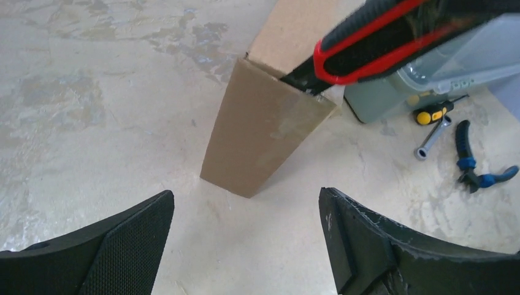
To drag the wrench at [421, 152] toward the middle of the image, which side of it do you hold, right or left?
left
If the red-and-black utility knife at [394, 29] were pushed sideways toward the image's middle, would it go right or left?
left
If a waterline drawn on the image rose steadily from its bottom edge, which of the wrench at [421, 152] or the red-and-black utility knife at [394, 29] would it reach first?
the wrench
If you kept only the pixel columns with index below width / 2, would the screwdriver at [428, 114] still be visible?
no
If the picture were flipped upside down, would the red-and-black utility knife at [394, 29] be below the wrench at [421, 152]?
yes
